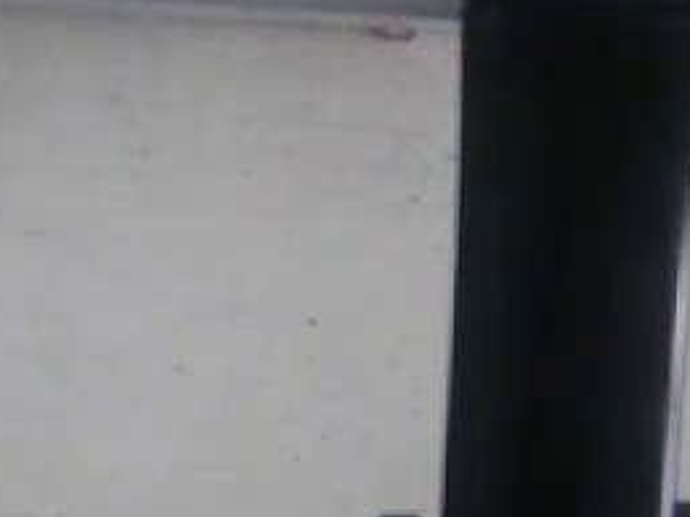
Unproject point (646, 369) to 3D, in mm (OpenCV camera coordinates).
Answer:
(21, 8, 90)

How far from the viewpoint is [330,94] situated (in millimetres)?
173

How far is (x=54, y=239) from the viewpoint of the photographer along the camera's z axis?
0.183 meters

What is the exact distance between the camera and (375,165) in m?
0.173

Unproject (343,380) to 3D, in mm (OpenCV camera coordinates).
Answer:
(0, 16, 177)

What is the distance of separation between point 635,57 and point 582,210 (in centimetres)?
1.1

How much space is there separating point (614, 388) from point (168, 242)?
100mm

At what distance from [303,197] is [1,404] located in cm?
5.1

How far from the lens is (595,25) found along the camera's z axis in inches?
3.40

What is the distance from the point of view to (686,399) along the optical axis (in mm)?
168

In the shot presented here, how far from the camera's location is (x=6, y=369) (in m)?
0.186

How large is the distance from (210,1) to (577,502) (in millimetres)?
70

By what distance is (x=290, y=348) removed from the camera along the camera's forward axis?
178mm

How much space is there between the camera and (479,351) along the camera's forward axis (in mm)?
92

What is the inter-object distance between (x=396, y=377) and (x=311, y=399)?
0.039 ft

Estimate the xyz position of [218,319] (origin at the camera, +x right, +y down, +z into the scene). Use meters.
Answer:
(-0.017, 0.008, 0.179)

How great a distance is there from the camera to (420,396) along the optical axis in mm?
175

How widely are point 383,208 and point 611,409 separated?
86 mm
